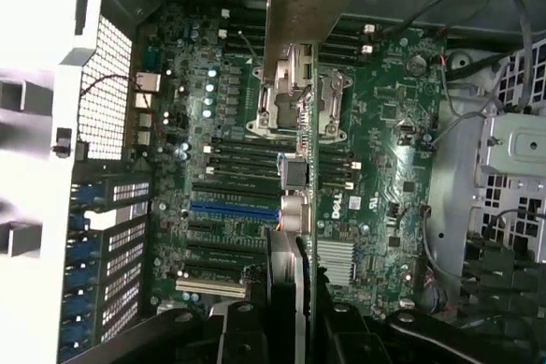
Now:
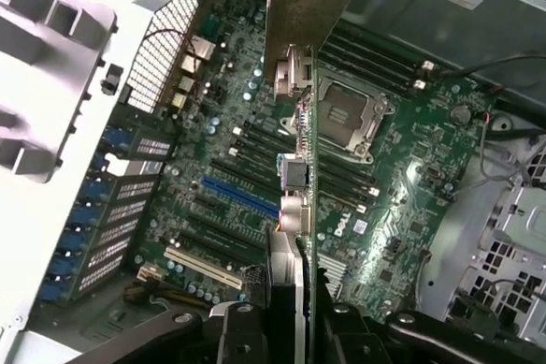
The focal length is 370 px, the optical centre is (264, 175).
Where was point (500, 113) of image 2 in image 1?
[455, 51]
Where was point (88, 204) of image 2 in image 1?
[82, 265]
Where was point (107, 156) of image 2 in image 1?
[86, 215]
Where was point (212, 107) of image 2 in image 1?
[178, 134]
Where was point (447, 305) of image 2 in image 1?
[462, 252]
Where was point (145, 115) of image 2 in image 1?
[114, 163]
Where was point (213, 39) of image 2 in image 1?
[158, 70]
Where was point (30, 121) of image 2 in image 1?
[13, 201]
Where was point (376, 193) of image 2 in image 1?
[358, 166]
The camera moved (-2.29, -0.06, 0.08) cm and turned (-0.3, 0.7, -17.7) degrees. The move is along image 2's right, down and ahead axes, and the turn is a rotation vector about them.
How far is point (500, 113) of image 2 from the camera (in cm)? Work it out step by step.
In image 1: (455, 51)
Lens distortion: small
Without the rotation = (455, 51) rotated by (0.3, -0.7, 17.7) degrees = (478, 113)
Disparity in x = 478 - 500 = -22 px
Pixels from centre = 478 - 264 = 214 px
Depth = (focal length * move right - pixels from centre * move ahead) / disparity = (370 * (-2.29) - 214 * 0.08) / (-22) = (-847.3 - 17.12) / (-22) = -864.42 / (-22) = 39.3 cm
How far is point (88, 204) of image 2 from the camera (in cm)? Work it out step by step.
In image 1: (82, 265)
Lens distortion: small
Without the rotation = (82, 265) rotated by (0.3, -0.7, 17.7) degrees = (58, 203)
Disparity in x = 58 - 88 = -30 px
Pixels from centre = 58 - 264 = -206 px
Depth = (focal length * move right - pixels from centre * move ahead) / disparity = (370 * (-2.29) - (-206) * 0.08) / (-30) = (-847.3 - (-16.48)) / (-30) = -830.82 / (-30) = 27.7 cm
